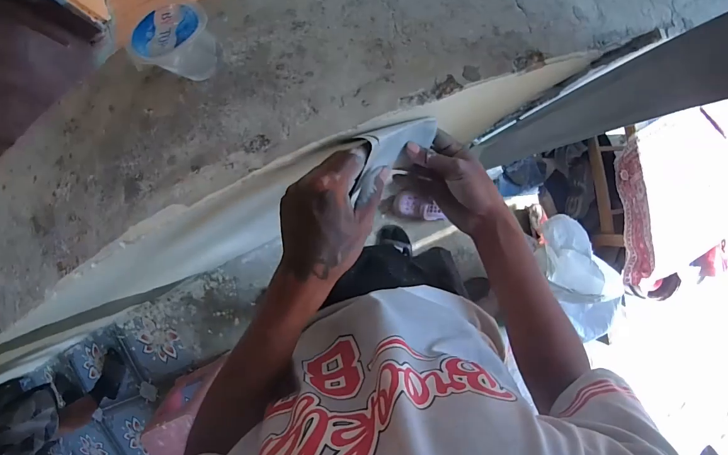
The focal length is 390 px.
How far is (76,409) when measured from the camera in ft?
4.830

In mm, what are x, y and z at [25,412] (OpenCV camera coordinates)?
(-1256, 641, 896)

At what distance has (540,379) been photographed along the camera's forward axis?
38.8 centimetres

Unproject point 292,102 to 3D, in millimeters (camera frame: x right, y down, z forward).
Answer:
(-67, -122, 357)

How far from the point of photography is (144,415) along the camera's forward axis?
1.511m

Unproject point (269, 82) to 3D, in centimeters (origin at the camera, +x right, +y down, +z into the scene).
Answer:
(-8.9, -14.4, 35.6)

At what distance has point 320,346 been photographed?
0.396m

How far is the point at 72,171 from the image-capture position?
353 millimetres

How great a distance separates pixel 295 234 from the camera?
1.127ft

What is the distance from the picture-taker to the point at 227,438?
1.079ft

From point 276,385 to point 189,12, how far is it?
0.359 m

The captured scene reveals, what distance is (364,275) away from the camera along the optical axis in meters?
0.465

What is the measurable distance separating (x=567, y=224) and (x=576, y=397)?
84.4 cm

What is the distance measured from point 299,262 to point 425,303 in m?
0.148

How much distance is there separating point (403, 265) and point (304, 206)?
189mm

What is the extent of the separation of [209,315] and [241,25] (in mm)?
1367

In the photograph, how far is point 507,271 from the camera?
1.360 ft

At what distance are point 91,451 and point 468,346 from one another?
2.298 meters
